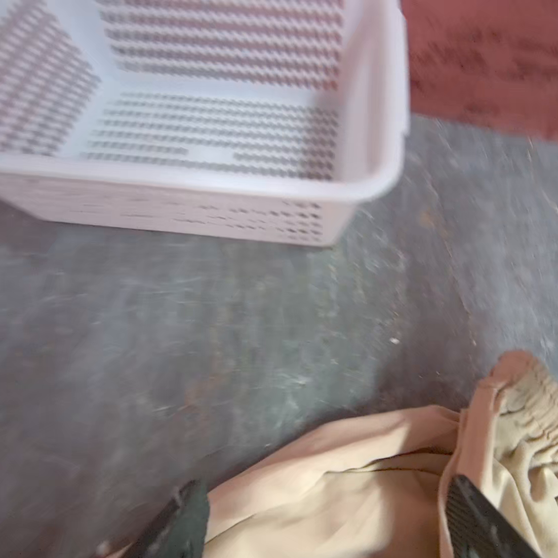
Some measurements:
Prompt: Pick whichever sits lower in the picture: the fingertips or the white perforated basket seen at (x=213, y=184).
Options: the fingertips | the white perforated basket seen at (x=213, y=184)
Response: the fingertips

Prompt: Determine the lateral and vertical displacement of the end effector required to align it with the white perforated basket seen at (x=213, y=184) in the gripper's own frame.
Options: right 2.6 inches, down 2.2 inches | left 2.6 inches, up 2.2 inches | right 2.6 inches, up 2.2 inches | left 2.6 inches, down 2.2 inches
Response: left 2.6 inches, up 2.2 inches

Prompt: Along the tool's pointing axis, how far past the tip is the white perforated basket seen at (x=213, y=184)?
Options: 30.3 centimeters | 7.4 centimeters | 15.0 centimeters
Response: 15.0 centimeters

